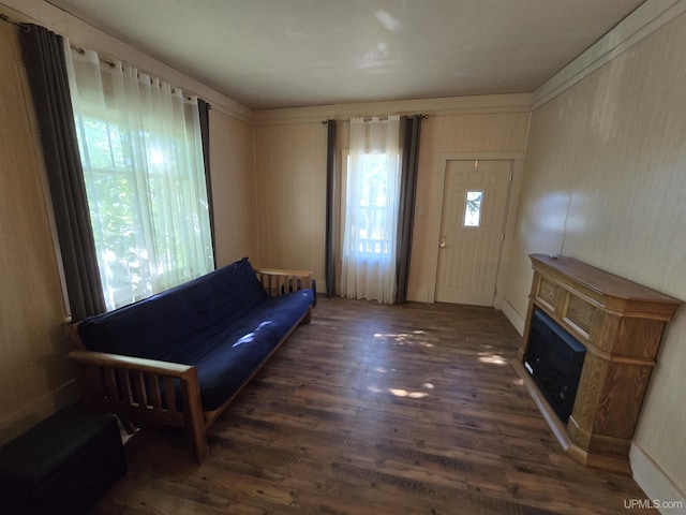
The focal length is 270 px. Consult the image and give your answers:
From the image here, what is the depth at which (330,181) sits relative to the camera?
391 cm

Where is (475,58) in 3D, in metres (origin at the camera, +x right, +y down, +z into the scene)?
(1.17, -1.76, 2.41)

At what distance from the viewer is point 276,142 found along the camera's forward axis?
161 inches

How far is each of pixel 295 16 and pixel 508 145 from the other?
2.90m

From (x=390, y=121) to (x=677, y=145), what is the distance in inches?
108

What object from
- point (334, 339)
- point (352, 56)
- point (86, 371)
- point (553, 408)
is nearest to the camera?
point (86, 371)

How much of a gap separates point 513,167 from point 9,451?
4801 mm

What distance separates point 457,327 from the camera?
10.8 ft

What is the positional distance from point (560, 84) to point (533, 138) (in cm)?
67

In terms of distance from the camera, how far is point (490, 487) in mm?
1481

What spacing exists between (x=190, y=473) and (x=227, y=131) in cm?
359

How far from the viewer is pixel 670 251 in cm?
145

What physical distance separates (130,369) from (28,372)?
2.53 feet

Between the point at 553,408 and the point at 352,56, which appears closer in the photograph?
the point at 553,408

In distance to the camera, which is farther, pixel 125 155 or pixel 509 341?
pixel 509 341

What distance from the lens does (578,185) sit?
2.29 m

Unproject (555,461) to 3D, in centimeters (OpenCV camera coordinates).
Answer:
(128, 123, 164)

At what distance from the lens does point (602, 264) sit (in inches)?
76.5

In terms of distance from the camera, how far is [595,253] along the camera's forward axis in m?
2.03

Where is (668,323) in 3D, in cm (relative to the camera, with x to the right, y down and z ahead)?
(174, 35, 145)

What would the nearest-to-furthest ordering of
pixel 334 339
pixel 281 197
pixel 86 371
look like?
pixel 86 371
pixel 334 339
pixel 281 197

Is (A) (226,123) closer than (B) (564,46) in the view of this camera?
No

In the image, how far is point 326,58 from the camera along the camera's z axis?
96.6 inches
